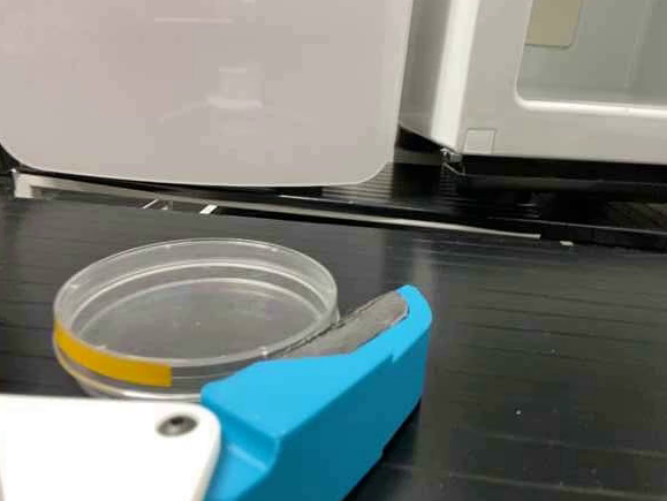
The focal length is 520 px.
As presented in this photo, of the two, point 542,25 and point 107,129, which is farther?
point 542,25

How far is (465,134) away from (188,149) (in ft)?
0.619

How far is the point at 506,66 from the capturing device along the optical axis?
0.325 meters

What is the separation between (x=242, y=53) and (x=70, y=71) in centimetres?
11.4

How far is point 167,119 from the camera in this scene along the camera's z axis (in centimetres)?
35.3

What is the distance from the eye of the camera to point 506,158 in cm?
35.1

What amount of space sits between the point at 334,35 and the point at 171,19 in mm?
103

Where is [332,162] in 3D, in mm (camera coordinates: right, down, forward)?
(-1, -62, 365)

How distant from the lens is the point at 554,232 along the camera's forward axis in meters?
0.362

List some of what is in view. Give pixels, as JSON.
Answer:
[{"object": "dish", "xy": [199, 309]}]

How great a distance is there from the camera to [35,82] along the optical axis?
1.135 ft

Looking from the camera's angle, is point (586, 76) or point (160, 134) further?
point (586, 76)

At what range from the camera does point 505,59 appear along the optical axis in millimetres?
323

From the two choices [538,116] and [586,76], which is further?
[586,76]

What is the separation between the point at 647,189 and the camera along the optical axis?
360mm

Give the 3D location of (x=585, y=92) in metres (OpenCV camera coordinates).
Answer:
(0.295, -0.185, 0.607)

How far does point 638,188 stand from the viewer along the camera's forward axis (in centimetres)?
35.9

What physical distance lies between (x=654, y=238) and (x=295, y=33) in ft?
0.907
